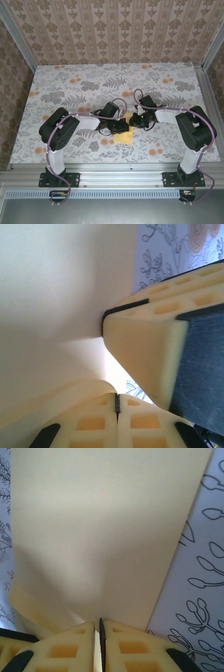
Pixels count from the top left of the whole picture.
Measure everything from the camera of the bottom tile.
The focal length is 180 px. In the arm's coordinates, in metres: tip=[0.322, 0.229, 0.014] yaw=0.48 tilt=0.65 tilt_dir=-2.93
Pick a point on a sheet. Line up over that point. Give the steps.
Sheet: at (100, 518)
Spot straight below the gripper: (100, 627)
Error right in the picture ≈ 0.001 m
Error up in the picture ≈ 0.055 m
Picture right, in the arm's axes = (cos(yaw), sin(yaw)) = (cos(0.48), sin(0.48)) = (0.887, 0.462)
Picture up, in the arm's axes = (-sin(yaw), cos(yaw)) = (-0.462, 0.887)
Move = error right * picture right + error up * picture up = 0.001 * (0.887, 0.462) + 0.055 * (-0.462, 0.887) = (-0.025, 0.049) m
Goal = tip + move = (0.322, 0.229) + (-0.025, 0.049) = (0.297, 0.278) m
Distance to move = sqrt((-0.025)^2 + 0.049^2) = 0.055 m
Lined up already (within 0.02 m)? 0.055 >= 0.02, so no
